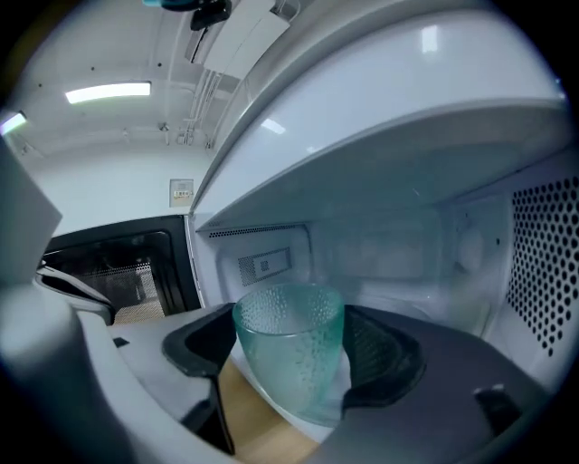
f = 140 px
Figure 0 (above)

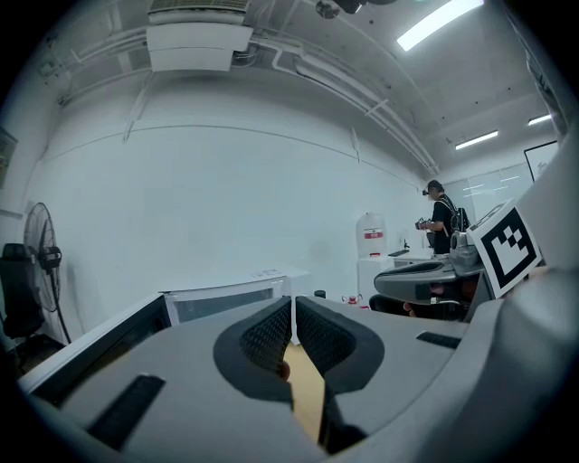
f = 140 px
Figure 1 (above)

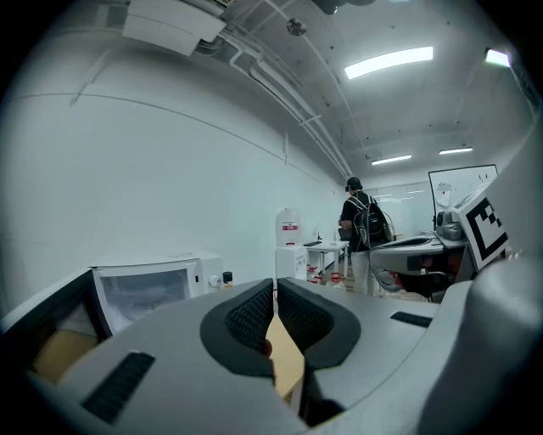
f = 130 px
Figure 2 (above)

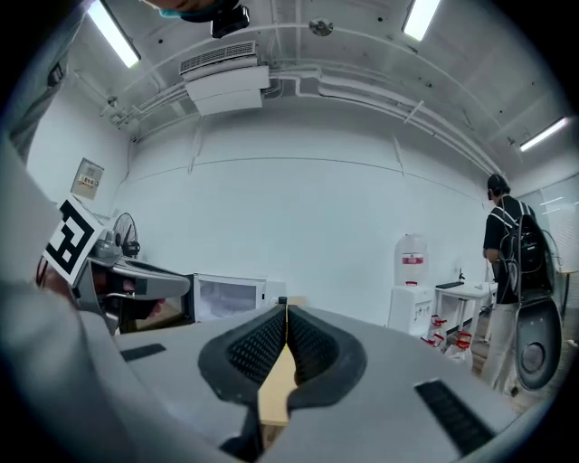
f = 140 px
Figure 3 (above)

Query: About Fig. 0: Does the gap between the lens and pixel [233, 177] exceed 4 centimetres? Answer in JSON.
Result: {"answer": true}
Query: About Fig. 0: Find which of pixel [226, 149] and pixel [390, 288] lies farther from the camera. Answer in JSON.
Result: {"answer": "pixel [390, 288]"}
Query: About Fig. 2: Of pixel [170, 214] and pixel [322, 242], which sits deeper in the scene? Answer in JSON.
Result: {"answer": "pixel [322, 242]"}
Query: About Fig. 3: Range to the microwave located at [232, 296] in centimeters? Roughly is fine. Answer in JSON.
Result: {"answer_cm": 78}
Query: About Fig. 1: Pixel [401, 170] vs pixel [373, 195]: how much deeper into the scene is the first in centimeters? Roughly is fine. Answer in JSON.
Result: {"answer_cm": 65}
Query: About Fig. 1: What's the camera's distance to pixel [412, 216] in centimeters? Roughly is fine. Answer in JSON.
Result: {"answer_cm": 234}
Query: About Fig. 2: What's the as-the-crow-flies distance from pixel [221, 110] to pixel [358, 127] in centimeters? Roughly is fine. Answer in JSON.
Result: {"answer_cm": 397}
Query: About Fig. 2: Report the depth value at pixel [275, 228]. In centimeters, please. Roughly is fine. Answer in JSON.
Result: {"answer_cm": 168}
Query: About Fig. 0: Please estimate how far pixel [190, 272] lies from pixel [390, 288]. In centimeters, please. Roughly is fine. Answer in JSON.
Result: {"answer_cm": 34}
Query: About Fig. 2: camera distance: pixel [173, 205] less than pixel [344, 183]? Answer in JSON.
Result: {"answer": true}
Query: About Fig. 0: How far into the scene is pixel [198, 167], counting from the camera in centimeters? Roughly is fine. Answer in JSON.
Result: {"answer_cm": 211}
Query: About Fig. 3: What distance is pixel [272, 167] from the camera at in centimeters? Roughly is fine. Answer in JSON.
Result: {"answer_cm": 135}
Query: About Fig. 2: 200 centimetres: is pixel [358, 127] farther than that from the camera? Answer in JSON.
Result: {"answer": true}
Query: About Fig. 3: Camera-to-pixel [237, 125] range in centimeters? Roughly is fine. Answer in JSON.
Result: {"answer_cm": 147}
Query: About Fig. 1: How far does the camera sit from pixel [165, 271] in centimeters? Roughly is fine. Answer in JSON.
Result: {"answer_cm": 71}
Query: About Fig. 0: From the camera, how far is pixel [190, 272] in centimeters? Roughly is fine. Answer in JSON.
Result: {"answer_cm": 17}
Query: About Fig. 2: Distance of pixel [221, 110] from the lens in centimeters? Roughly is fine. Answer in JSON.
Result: {"answer_cm": 116}
